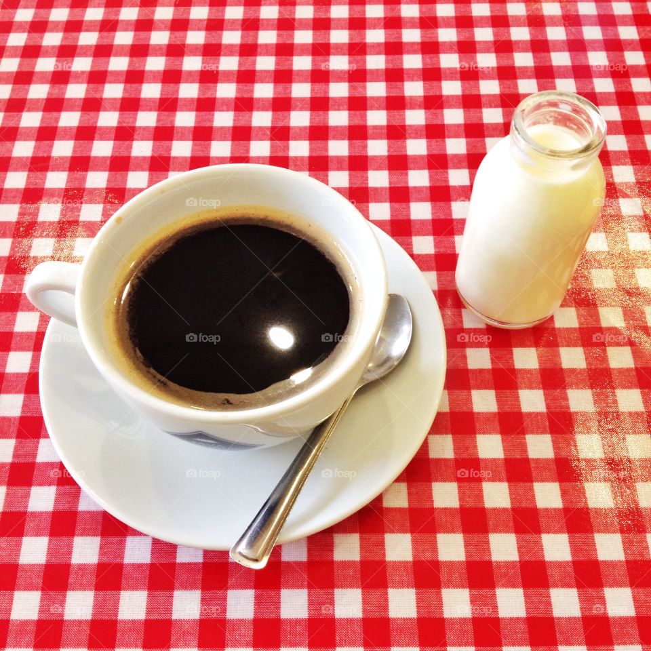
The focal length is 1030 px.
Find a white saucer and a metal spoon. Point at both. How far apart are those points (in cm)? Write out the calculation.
White saucer: at (241, 479), depth ≈ 37.4 cm
Metal spoon: at (316, 442), depth ≈ 37.3 cm
Offset across the image ≈ 3.0 cm
Depth offset = 37.4 - 37.3 = 0.1 cm
Straight-line distance = √(offset across the image² + depth offset²) = √(3.0² + 0.1²) = 3.0 cm
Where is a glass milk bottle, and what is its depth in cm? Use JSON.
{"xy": [531, 211], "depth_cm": 37.7}
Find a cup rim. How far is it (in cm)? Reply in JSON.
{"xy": [262, 409], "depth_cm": 33.6}
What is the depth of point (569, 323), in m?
0.426
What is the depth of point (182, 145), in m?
0.472
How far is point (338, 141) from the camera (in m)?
0.471
